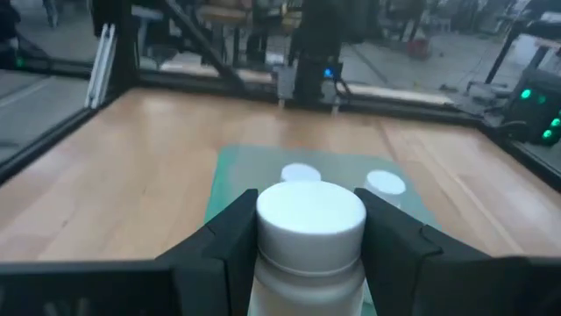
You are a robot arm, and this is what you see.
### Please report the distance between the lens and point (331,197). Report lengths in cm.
9.2 cm

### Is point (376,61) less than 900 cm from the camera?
yes

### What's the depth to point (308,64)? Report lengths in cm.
54.4 cm

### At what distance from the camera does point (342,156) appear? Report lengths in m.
0.301 m

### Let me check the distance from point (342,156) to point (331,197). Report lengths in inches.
8.5 in

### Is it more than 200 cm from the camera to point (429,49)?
yes

